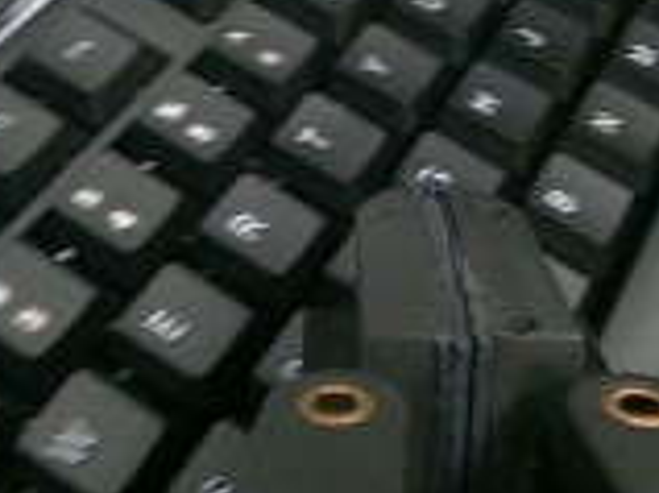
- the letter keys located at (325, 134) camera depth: 0.14 metres
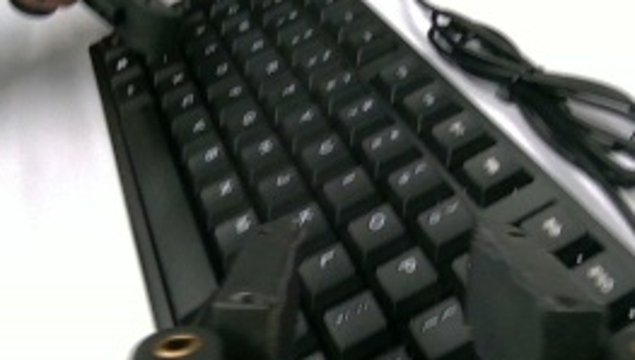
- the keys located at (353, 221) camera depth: 0.17 metres
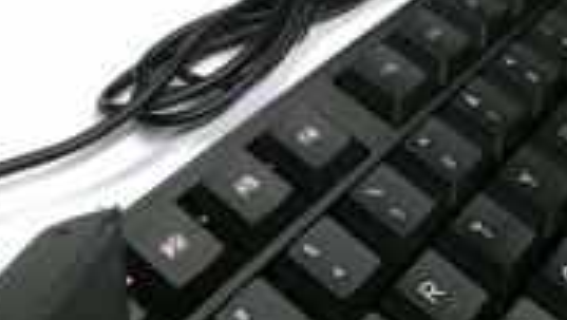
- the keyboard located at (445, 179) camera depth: 0.14 metres
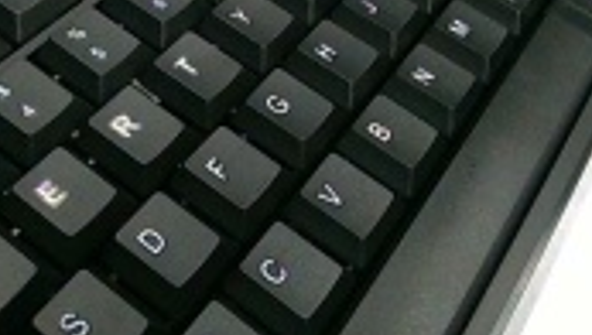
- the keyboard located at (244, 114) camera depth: 0.15 metres
